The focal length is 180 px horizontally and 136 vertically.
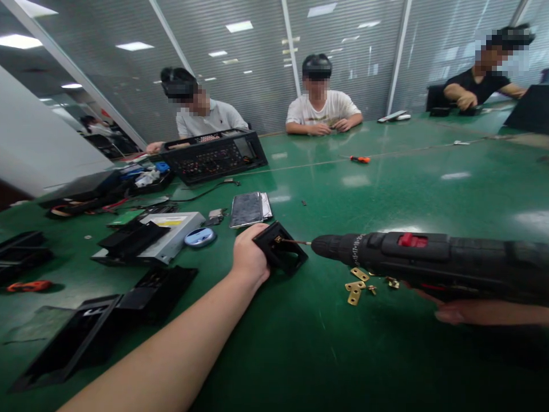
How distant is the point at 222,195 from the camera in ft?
2.274

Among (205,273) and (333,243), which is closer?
(333,243)

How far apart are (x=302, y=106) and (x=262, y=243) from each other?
60.48 inches

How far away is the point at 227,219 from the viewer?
0.494 meters

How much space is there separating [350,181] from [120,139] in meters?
8.135

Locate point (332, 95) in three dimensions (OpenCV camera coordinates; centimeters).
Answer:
(42.7, -105.9, 129.3)

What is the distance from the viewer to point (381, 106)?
2308mm

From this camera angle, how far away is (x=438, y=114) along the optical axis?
3.354ft

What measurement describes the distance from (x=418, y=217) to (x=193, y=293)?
0.471 m

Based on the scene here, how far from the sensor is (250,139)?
0.732 meters

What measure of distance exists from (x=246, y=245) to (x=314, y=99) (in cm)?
153.0

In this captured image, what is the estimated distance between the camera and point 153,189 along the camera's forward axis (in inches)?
31.88

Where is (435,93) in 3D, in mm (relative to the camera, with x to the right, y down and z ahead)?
(1315, -1226, 1345)

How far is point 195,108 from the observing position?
1.329 metres

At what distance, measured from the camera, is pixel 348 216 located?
15.31 inches

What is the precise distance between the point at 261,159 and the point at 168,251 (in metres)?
0.614

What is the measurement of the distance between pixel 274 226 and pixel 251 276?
9.7 cm

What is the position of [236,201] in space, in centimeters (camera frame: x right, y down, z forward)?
(-10.1, -1.6, 51.7)

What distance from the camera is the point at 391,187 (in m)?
0.451
